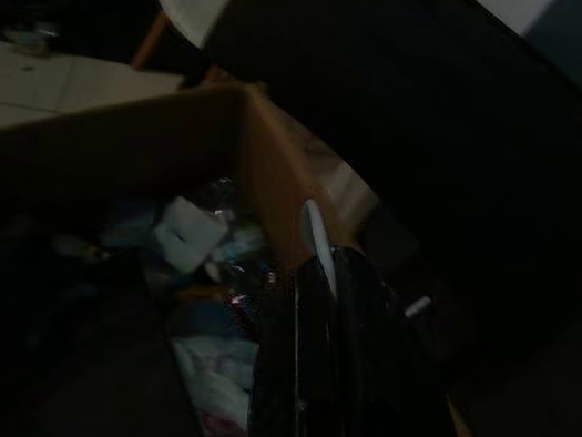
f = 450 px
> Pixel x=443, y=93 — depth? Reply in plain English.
In camera coordinates, pixel x=443, y=93 has a depth of 37.3 centimeters.
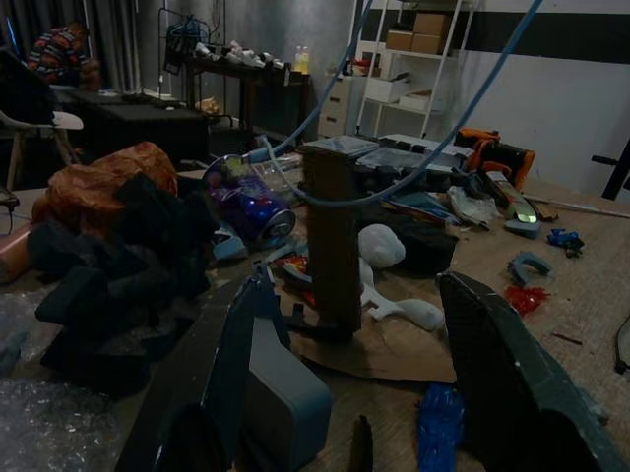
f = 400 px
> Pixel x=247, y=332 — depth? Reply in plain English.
In camera coordinates, pixel x=247, y=332 has a depth of 9.6 centimeters.
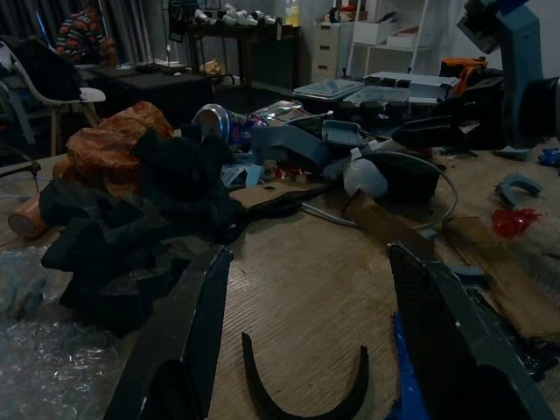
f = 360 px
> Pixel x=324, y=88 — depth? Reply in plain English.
In camera coordinates, pixel x=324, y=88 has a depth of 77.0 centimeters.
